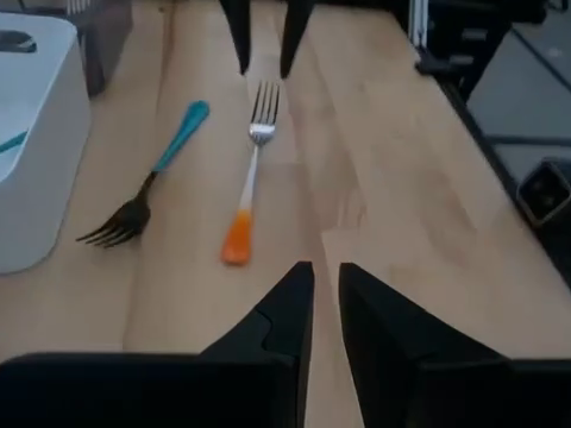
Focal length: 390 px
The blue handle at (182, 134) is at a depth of 14 inches.
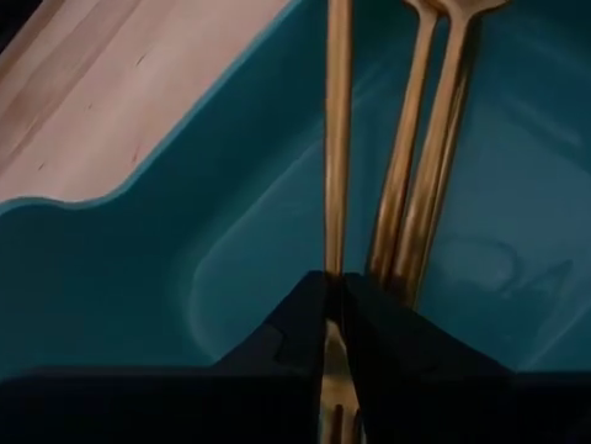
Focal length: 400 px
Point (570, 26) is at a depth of 5 inches.
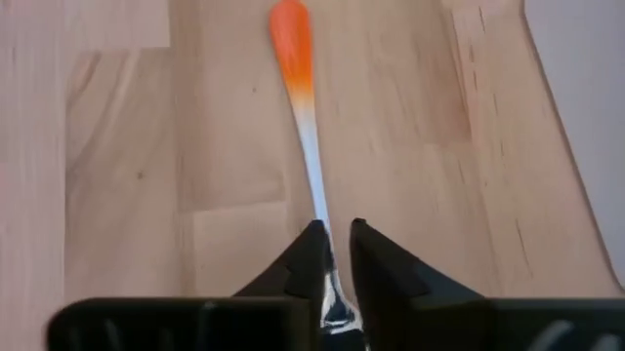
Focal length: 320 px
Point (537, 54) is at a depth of 6 inches.
